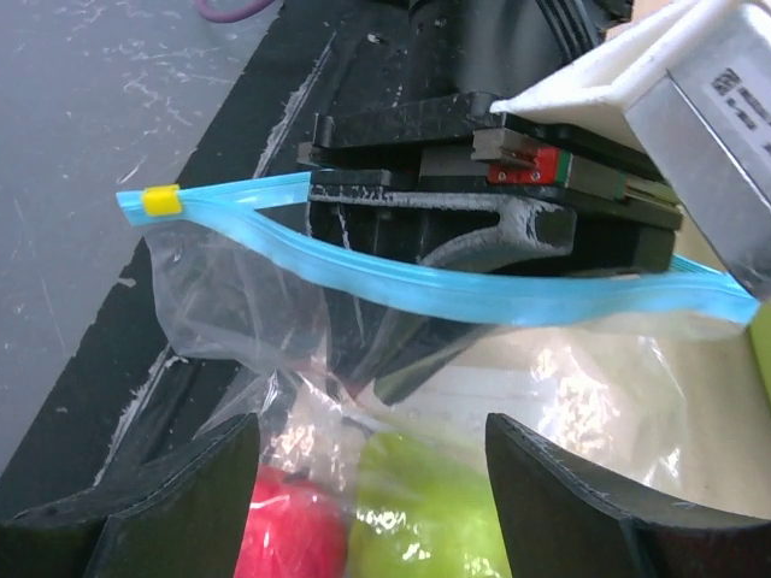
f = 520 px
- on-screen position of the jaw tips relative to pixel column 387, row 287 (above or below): below
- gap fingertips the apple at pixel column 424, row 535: 0.08 m
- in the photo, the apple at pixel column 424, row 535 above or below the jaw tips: below
